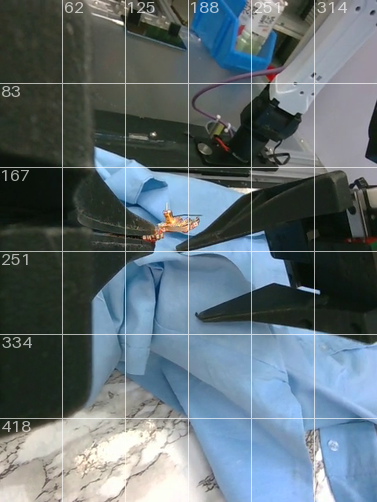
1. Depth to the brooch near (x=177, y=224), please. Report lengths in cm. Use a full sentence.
From the viewpoint of this photo, the brooch near (x=177, y=224) is 15.6 centimeters away.
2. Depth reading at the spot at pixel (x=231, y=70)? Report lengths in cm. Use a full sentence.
The range from the camera to the spot at pixel (x=231, y=70) is 85.4 centimeters.
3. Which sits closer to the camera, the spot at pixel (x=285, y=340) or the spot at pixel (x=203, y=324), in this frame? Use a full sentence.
Between the spot at pixel (x=203, y=324) and the spot at pixel (x=285, y=340), the nearer to the camera turns out to be the spot at pixel (x=203, y=324).
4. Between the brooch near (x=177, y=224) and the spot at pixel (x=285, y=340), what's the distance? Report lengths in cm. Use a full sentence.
The brooch near (x=177, y=224) and the spot at pixel (x=285, y=340) are 23.8 centimeters apart.
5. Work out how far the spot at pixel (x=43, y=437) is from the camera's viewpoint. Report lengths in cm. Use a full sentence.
In camera coordinates, the spot at pixel (x=43, y=437) has a depth of 25.7 centimeters.
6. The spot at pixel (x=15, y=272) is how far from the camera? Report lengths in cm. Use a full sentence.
The range from the camera to the spot at pixel (x=15, y=272) is 2.9 centimeters.
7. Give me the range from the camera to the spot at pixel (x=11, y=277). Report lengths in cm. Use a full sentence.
The depth of the spot at pixel (x=11, y=277) is 2.9 centimeters.
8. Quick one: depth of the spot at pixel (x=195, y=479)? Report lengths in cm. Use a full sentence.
In this image, the depth of the spot at pixel (x=195, y=479) is roughly 28.9 centimeters.
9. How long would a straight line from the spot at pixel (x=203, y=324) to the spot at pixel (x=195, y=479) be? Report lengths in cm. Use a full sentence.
The 3D distance between the spot at pixel (x=203, y=324) and the spot at pixel (x=195, y=479) comes to 15.9 centimeters.
